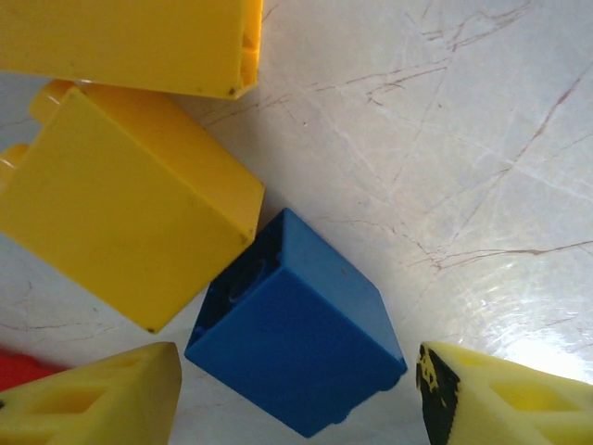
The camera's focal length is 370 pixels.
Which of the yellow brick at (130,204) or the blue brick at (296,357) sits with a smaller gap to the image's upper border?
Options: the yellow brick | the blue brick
the yellow brick
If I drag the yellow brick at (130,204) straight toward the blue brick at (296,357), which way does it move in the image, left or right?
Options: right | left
right
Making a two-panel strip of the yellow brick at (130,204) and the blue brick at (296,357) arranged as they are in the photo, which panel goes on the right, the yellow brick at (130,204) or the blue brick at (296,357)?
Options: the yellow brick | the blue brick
the blue brick
